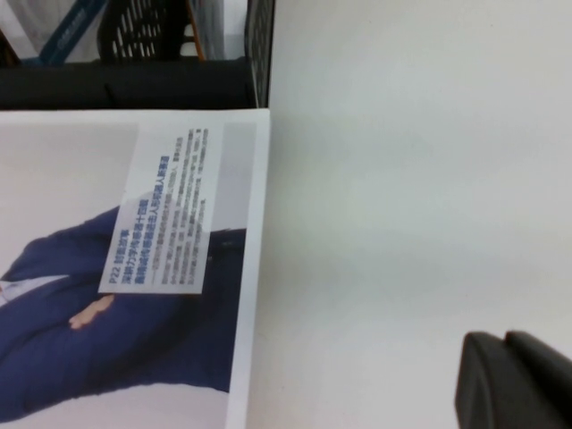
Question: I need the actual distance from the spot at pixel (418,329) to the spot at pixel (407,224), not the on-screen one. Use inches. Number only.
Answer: 2.8

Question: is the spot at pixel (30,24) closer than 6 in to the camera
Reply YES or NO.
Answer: NO

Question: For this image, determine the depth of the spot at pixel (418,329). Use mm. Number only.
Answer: 311

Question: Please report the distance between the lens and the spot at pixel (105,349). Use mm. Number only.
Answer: 248

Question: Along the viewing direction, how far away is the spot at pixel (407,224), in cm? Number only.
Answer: 34.8

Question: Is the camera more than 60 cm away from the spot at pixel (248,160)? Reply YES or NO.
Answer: NO

